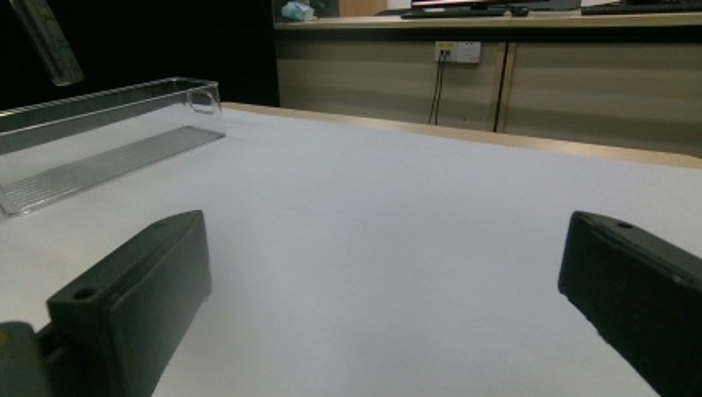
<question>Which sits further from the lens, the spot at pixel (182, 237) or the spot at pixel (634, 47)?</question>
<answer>The spot at pixel (634, 47).</answer>
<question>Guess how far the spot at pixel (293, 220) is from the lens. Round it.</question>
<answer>Approx. 30 cm.</answer>
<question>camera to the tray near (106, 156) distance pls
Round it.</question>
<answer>Approx. 38 cm.</answer>
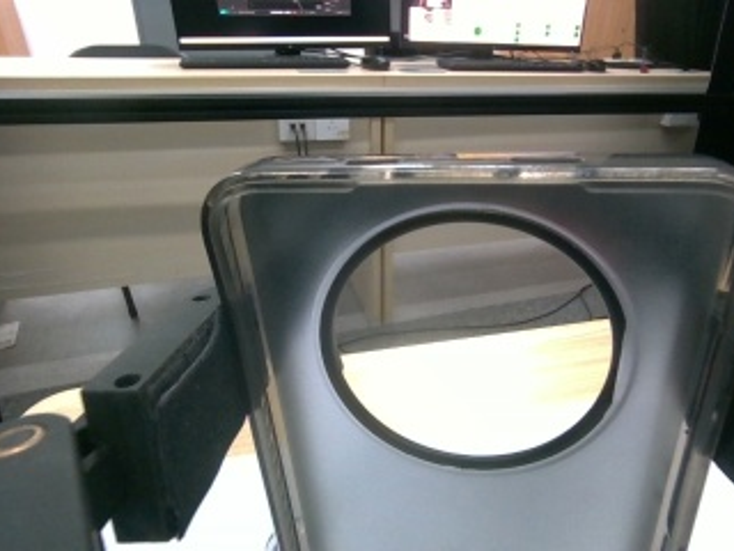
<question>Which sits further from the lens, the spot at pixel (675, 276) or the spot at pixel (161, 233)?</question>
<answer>The spot at pixel (161, 233).</answer>
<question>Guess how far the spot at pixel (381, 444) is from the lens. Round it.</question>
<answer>Approx. 8 cm.</answer>
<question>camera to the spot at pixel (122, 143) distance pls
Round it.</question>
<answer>Approx. 116 cm.</answer>
